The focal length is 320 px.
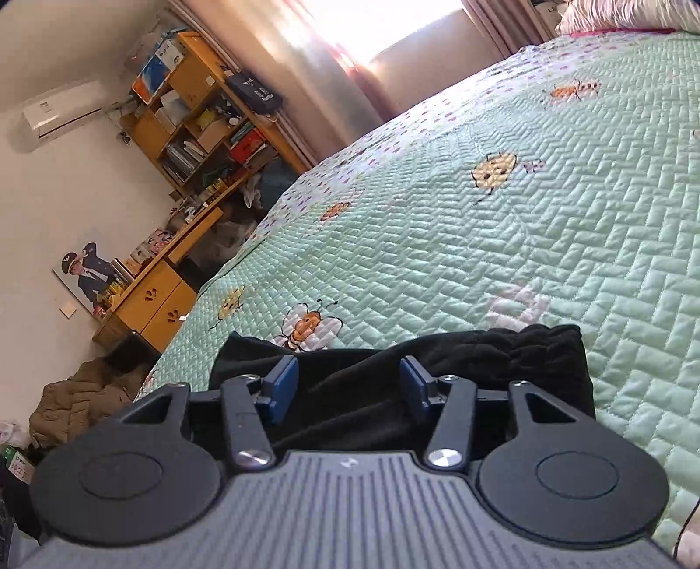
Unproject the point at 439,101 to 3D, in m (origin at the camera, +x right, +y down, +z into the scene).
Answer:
(0.346, -0.707, 1.091)

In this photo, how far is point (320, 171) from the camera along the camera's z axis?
1.418m

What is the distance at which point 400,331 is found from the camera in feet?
0.951

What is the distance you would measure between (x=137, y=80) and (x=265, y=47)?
1.068 meters

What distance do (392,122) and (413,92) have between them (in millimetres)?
966

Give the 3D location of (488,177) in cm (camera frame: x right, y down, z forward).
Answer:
(18.6, -14.5, 39.7)

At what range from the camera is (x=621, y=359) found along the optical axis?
0.445 ft

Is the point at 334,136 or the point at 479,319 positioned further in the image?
the point at 334,136

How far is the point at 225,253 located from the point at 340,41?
1745mm

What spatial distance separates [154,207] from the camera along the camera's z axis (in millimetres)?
2138

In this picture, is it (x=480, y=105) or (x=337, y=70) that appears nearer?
(x=480, y=105)

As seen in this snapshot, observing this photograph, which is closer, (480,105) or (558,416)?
(558,416)

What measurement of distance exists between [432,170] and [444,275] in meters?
0.323

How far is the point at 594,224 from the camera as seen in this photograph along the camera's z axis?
21.7cm

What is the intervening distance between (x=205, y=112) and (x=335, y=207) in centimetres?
203.0

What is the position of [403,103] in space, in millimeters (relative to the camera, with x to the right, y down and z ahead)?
(378, -1273, 2038)

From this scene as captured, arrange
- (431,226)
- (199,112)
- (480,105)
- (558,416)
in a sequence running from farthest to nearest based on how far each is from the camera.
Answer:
(199,112) → (480,105) → (431,226) → (558,416)

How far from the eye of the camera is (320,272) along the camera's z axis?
1.700 ft

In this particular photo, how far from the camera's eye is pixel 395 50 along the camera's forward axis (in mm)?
1828

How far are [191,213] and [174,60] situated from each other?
3.932 feet

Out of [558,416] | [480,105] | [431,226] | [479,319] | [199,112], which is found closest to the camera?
[558,416]

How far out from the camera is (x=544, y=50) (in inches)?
33.14

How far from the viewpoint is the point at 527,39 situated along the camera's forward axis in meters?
1.479
